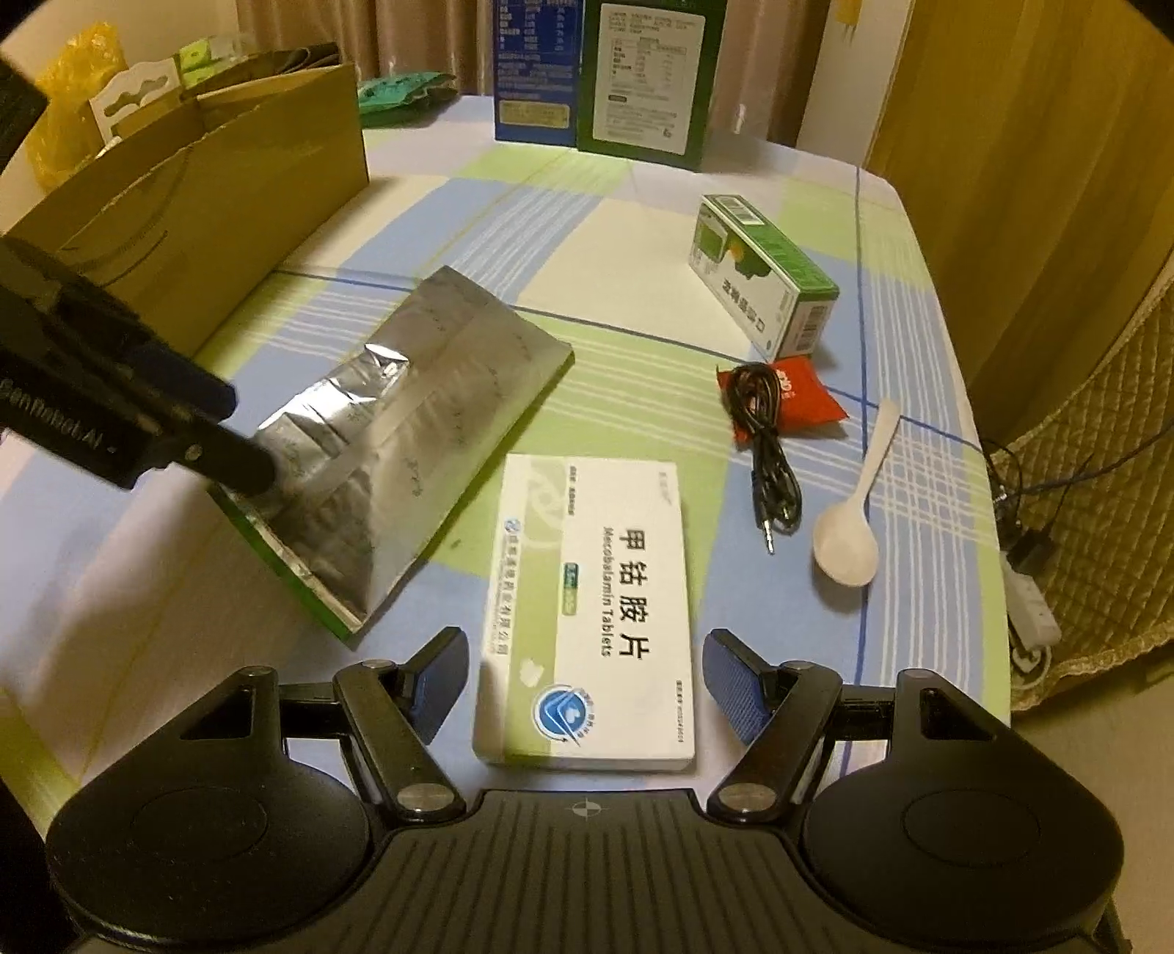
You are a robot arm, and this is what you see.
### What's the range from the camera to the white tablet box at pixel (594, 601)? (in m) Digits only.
0.192

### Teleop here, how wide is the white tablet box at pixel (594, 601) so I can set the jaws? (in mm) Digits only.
72

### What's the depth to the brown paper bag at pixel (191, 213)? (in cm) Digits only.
24.2

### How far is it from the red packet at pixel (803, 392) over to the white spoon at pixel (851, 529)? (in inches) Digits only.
3.2

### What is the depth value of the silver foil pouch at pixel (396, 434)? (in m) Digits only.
0.214

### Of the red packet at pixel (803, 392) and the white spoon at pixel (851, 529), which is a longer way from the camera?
red packet

